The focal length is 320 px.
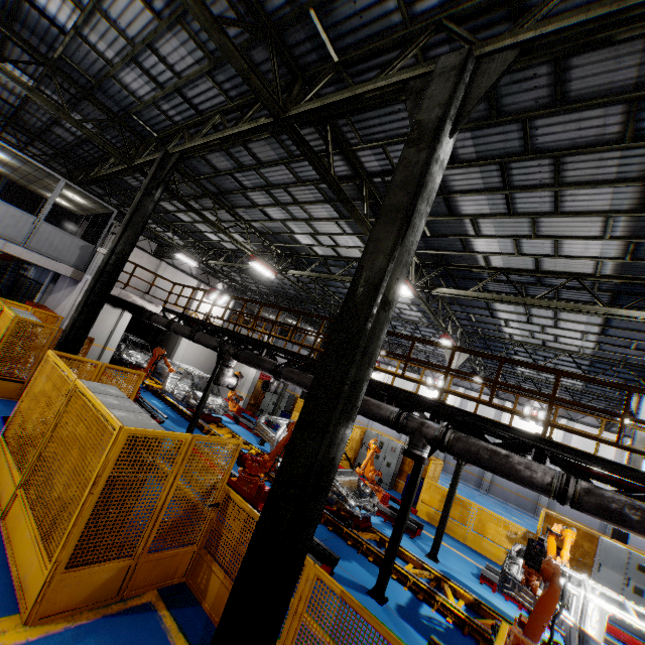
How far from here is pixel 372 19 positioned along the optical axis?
511cm

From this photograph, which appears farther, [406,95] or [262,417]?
[262,417]

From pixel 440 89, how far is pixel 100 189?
69.8 feet

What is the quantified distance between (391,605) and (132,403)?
6.43 meters

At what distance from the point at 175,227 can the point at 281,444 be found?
16.7 meters

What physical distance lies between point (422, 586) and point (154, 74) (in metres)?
13.9

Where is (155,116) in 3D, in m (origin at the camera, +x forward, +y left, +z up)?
(9.78, 5.06, 6.25)

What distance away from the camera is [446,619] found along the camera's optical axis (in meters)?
6.75

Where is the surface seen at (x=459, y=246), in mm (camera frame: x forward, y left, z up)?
(10281, -4353, 2426)

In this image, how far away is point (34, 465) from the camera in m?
4.92

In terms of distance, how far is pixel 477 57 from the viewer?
3.99m

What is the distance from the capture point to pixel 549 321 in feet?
42.7

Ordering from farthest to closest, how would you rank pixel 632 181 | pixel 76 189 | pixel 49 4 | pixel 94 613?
pixel 76 189 > pixel 49 4 > pixel 632 181 > pixel 94 613

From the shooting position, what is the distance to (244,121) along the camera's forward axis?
24.2 feet

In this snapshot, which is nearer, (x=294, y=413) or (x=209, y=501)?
(x=209, y=501)

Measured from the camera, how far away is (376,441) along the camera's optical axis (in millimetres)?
12086

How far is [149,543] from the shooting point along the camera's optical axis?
4.47m

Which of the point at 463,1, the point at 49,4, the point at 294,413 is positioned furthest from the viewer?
the point at 294,413

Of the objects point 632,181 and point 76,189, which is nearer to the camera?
point 632,181

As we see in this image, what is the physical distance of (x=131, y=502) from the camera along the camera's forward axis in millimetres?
4203

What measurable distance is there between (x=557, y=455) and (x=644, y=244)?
541cm

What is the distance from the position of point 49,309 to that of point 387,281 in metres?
16.4

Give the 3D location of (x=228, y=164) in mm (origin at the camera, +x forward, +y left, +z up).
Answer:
(10852, 3171, 5307)
